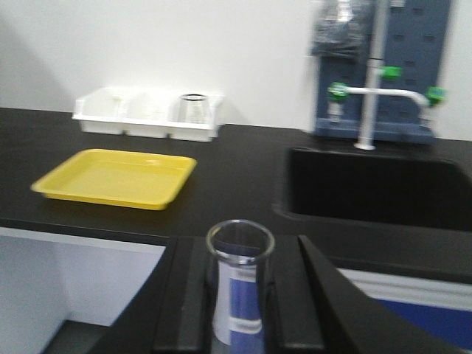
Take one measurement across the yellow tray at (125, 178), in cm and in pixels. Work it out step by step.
Actual span: about 33.9 cm
Edges: (49, 172), (183, 184)
Span in pixels = sqrt((183 - 49)^2 + (184 - 172)^2) = 135 px
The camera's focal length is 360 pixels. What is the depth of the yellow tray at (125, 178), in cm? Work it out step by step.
Depth = focal length * actual span / span in pixels = 360 * 33.9 / 135 = 90.4 cm
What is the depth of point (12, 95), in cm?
150.0
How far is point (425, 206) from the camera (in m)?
1.188
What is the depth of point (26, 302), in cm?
124.4
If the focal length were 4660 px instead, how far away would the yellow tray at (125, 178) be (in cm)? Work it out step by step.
Depth = focal length * actual span / span in pixels = 4660 * 33.9 / 135 = 1170.2 cm
